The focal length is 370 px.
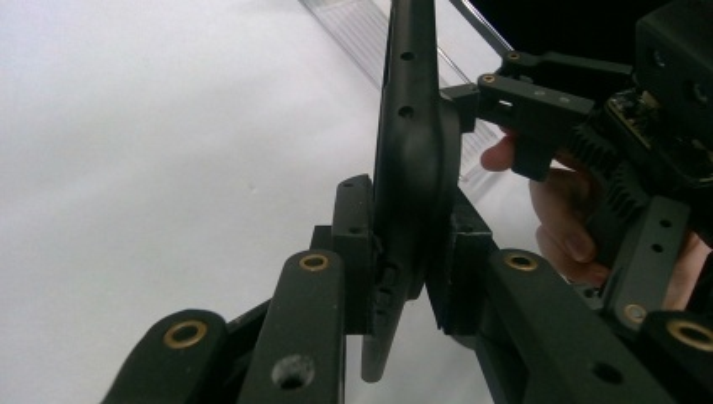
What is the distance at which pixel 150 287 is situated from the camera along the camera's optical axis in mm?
197

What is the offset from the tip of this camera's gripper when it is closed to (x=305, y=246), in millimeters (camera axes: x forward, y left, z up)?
(133, 44, -22)

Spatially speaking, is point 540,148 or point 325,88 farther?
point 325,88

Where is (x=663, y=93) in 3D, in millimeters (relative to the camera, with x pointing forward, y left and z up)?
(140, -118, 42)

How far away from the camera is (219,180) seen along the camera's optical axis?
0.788 ft

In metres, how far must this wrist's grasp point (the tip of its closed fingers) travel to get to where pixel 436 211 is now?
0.033

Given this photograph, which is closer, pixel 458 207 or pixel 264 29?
pixel 458 207

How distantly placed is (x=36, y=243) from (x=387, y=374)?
0.685 feet

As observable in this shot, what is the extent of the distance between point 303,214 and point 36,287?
147 millimetres

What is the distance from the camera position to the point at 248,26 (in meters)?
0.312

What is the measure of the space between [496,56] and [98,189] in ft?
1.502

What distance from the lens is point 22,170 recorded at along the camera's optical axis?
0.639 ft

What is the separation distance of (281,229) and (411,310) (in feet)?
0.354

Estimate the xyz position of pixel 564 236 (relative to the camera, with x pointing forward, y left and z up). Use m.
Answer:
(0.177, -0.101, -0.017)

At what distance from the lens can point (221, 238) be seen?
0.224m

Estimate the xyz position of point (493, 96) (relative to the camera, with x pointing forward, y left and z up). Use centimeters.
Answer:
(17.0, -6.4, 4.9)

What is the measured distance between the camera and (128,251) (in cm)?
20.0

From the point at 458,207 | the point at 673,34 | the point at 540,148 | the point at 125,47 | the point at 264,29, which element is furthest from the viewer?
the point at 264,29

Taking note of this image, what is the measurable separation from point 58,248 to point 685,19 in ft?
0.950

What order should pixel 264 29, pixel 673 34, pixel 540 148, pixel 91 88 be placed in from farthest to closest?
1. pixel 264 29
2. pixel 91 88
3. pixel 540 148
4. pixel 673 34

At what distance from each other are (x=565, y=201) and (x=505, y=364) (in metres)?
0.140

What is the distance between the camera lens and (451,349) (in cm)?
26.1

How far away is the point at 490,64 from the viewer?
17.80 inches

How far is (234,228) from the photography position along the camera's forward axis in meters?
0.231

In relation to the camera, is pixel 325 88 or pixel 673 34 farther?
pixel 325 88

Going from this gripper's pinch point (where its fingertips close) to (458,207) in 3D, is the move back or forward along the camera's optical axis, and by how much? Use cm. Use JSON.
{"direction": "back", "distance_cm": 2.4}

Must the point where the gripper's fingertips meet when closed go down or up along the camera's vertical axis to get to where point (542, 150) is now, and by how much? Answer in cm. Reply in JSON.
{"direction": "up", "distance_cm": 3.2}
